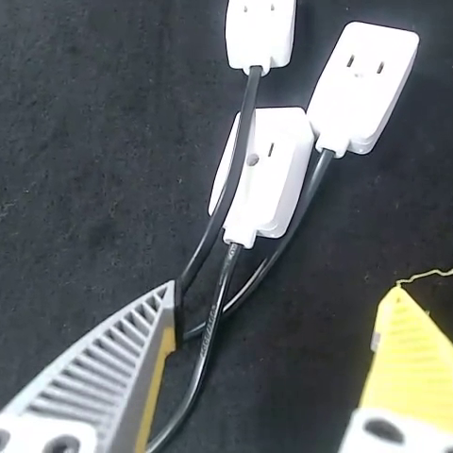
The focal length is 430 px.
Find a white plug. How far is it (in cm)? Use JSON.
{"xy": [366, 71], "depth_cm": 16.7}
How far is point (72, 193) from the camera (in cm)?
19.8
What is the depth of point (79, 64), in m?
0.23
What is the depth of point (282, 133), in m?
0.16
